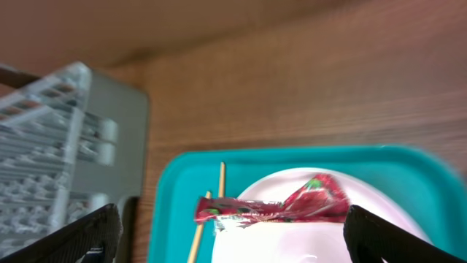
What is the fingertip distance to the white dish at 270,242?
A) 4.9cm
B) 15.5cm
C) 8.7cm
D) 2.7cm
Answer:
B) 15.5cm
you're the gripper. is the chopstick at 197,239 less than 44cm from your fingertips?
A) Yes
B) No
Answer:
A) Yes
